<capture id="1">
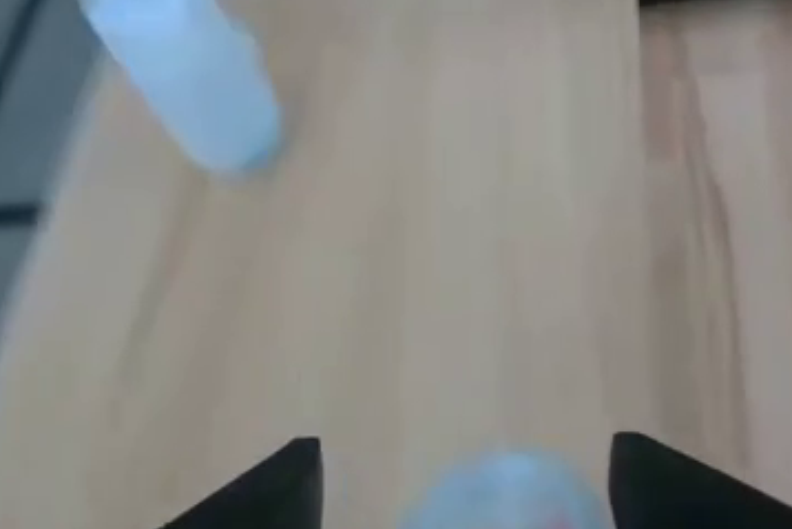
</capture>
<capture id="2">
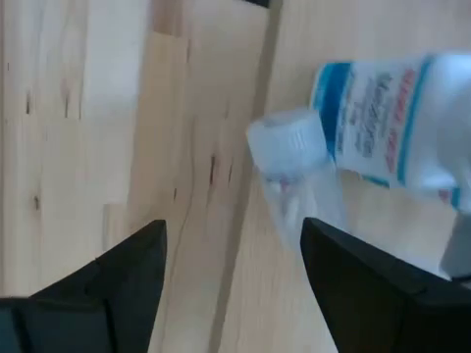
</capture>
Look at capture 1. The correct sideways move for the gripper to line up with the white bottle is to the left.
